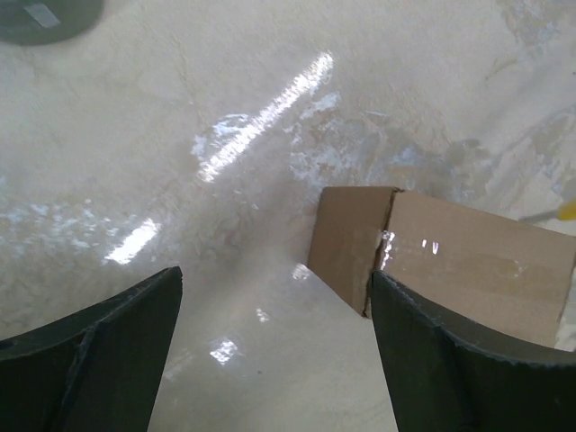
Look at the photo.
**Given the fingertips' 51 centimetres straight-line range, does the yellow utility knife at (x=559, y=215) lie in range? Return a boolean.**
True

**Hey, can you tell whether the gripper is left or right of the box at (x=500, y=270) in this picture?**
Left

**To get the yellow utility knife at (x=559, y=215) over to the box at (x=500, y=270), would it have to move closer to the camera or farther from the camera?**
Closer

